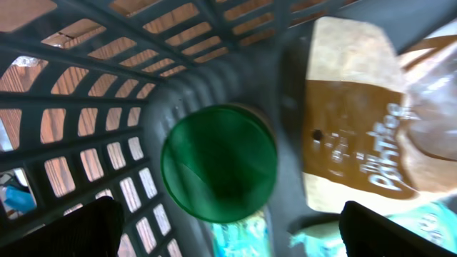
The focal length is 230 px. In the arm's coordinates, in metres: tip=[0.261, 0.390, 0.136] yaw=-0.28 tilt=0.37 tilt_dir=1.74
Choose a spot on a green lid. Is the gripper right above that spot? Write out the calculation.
Green lid: pixel (219, 160)
Spot straight below the gripper: (236, 185)
Gap right in the picture: about -0.009 m
Gap up in the picture: about 0.013 m
Picture right, in the arm's axes = (cos(yaw), sin(yaw)) = (cos(-0.28), sin(-0.28)) = (0.961, -0.276)
Picture up, in the arm's axes = (-sin(yaw), cos(yaw)) = (0.276, 0.961)
Move = gap right * picture right + gap up * picture up = -0.009 * (0.961, -0.276) + 0.013 * (0.276, 0.961) = (-0.005, 0.015) m
Goal = tip + move = (0.261, 0.390) + (-0.005, 0.015) = (0.256, 0.405) m
Length of the move = sqrt((-0.005)^2 + 0.015^2) = 0.016 m
Lined up (within 0.02 m)? 0.016 < 0.02, so yes
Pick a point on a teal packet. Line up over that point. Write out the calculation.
Teal packet: pixel (240, 238)
Spot straight below the gripper: (236, 185)
Gap right in the picture: about -0.005 m
Gap up in the picture: about -0.067 m
Picture right, in the arm's axes = (cos(yaw), sin(yaw)) = (cos(-0.28), sin(-0.28)) = (0.961, -0.276)
Picture up, in the arm's axes = (-sin(yaw), cos(yaw)) = (0.276, 0.961)
Move = gap right * picture right + gap up * picture up = -0.005 * (0.961, -0.276) + (-0.067) * (0.276, 0.961) = (-0.023, -0.063) m
Goal = tip + move = (0.261, 0.390) + (-0.023, -0.063) = (0.238, 0.327) m
Length of the move = sqrt((-0.023)^2 + (-0.063)^2) = 0.067 m
Lined up before moving (within 0.02 m)? 0.067 >= 0.02, so no
